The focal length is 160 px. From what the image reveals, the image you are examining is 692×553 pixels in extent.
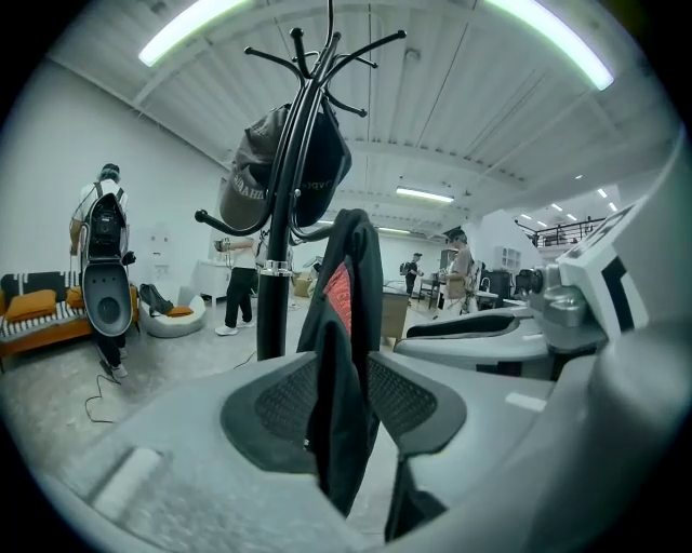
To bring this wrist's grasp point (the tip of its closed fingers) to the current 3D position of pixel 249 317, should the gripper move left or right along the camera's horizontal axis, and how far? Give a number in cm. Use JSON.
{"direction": "left", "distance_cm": 142.6}

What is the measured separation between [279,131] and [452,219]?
16.196 ft

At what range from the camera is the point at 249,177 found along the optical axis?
0.777ft

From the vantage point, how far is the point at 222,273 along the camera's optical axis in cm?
257.4

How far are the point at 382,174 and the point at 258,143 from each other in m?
3.343

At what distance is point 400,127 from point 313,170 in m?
2.434

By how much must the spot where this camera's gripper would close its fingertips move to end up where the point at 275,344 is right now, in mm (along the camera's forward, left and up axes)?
(137, 124, -64)

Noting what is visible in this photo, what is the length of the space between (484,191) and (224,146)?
516.7 centimetres

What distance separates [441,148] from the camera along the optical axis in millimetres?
1897

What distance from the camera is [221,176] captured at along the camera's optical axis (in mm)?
2542

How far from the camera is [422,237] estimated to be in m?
4.375

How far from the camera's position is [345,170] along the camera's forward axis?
0.281m

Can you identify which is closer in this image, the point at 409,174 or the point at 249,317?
the point at 249,317

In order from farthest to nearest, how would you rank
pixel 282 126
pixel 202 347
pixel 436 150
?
pixel 436 150, pixel 202 347, pixel 282 126

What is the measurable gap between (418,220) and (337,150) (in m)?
4.846

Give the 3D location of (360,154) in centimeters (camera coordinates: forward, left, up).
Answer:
(234.5, -25.7, 196.2)

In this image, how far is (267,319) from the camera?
9.47 inches

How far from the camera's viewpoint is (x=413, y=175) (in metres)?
2.776

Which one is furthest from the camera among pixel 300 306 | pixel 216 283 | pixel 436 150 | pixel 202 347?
pixel 300 306

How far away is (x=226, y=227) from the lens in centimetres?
22.5

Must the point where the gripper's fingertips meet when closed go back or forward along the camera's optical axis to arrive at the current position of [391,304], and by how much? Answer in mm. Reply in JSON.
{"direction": "forward", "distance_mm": 1822}

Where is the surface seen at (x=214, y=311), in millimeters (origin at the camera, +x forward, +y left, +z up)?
(2307, 2213, -650)

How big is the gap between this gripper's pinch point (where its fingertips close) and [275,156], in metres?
0.311

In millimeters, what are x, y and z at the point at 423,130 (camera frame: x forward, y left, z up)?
(1657, -1059, 1946)

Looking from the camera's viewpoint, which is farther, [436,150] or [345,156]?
[436,150]

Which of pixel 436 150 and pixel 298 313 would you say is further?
pixel 298 313

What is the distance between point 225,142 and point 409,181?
362.6cm
